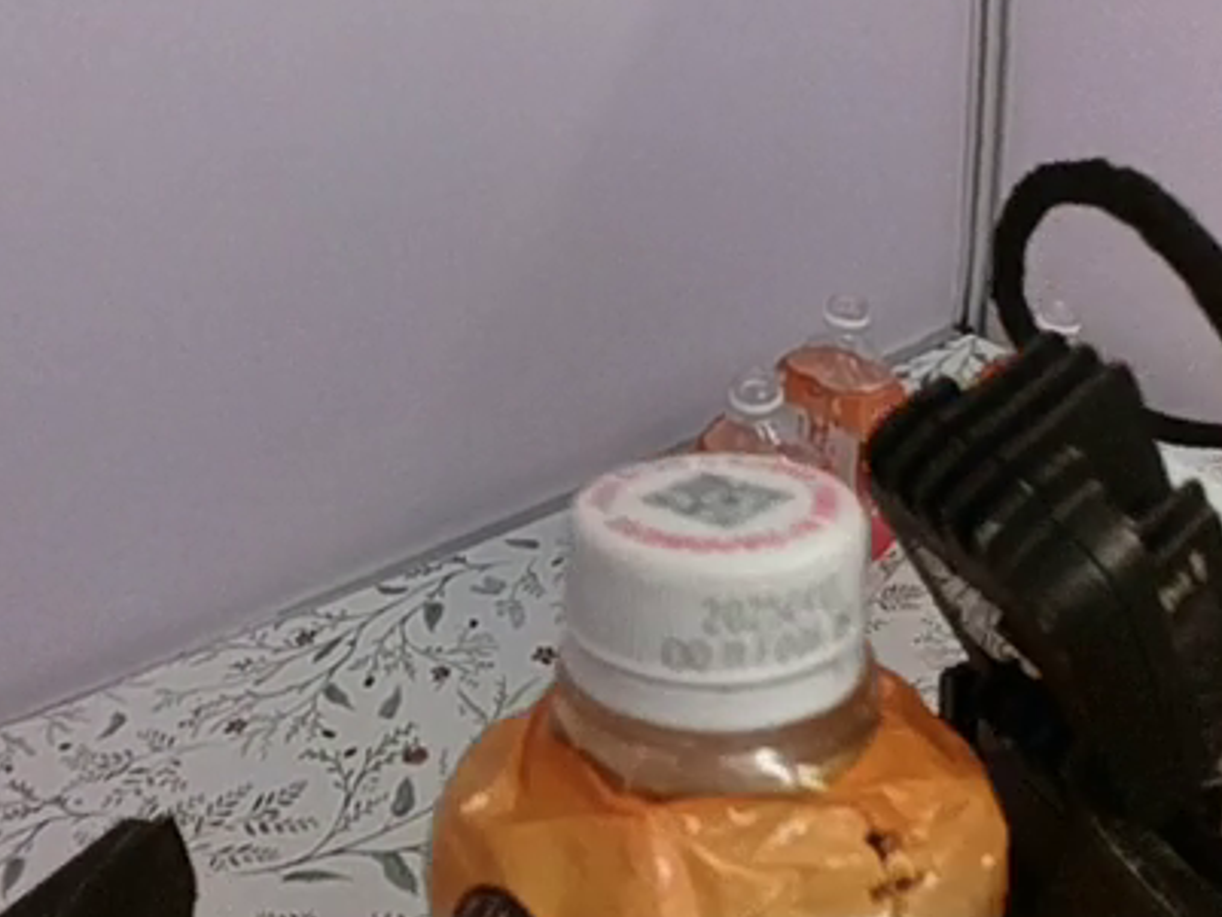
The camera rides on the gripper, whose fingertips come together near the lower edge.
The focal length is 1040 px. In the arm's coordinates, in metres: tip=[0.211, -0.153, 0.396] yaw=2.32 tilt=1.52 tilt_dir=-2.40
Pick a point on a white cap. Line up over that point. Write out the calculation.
White cap: at (720, 562)
Where the gripper would land: (621, 890)
Offset right in the picture ≈ 0.009 m
Offset up in the picture ≈ 0.013 m
Picture right, in the arm's axes = (cos(yaw), sin(yaw)) = (cos(2.32), sin(2.32)) = (-0.681, 0.732)
Picture up, in the arm's axes = (-sin(yaw), cos(yaw)) = (-0.732, -0.681)
Move = offset right × picture right + offset up × picture up = 0.009 × (-0.681, 0.732) + 0.013 × (-0.732, -0.681) = (-0.016, -0.002) m
Target = tip + move = (0.211, -0.153) + (-0.016, -0.002) = (0.195, -0.155) m
Distance to move = √((-0.016)² + (-0.002)²) = 0.016 m
Already lined up (within 0.02 m)? 0.016 < 0.02, so yes
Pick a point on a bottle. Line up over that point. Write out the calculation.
Bottle: at (720, 872)
Where the gripper would land: (621, 890)
Offset right in the picture ≈ 0.009 m
Offset up in the picture ≈ -0.003 m
Picture right, in the arm's axes = (cos(yaw), sin(yaw)) = (cos(2.32), sin(2.32)) = (-0.681, 0.732)
Picture up, in the arm's axes = (-sin(yaw), cos(yaw)) = (-0.732, -0.681)
Move = offset right × picture right + offset up × picture up = 0.009 × (-0.681, 0.732) + (-0.003) × (-0.732, -0.681) = (-0.004, 0.009) m
Target = tip + move = (0.211, -0.153) + (-0.004, 0.009) = (0.207, -0.144) m
Distance to move = √((-0.004)² + 0.009²) = 0.010 m
Already lined up (within 0.02 m)? 0.010 < 0.02, so yes
